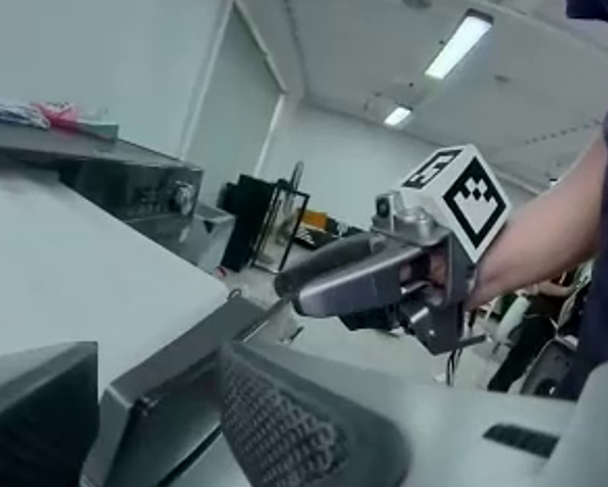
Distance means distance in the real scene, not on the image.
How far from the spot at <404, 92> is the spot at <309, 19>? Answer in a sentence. The segment joining the spot at <309, 19> and the spot at <404, 92> has a length of 203cm.
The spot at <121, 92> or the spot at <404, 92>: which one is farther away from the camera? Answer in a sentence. Looking at the spot at <121, 92> and the spot at <404, 92>, the one further back is the spot at <404, 92>.
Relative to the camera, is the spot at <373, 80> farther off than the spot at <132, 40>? Yes.
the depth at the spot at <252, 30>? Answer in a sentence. The camera sees the spot at <252, 30> at a depth of 285cm.
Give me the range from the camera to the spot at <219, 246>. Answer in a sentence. The picture puts the spot at <219, 246> at a depth of 211cm.
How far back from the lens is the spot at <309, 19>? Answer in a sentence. From the lens, the spot at <309, 19> is about 314cm away.
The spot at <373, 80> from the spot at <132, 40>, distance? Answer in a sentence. Taking depth into account, the spot at <373, 80> and the spot at <132, 40> are 405cm apart.
